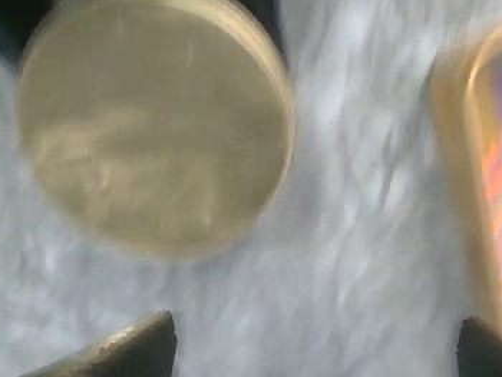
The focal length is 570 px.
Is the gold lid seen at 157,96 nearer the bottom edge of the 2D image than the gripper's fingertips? no
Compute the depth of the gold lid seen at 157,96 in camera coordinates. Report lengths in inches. around 6.6 inches
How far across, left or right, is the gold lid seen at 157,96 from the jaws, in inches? left: 1.9 inches
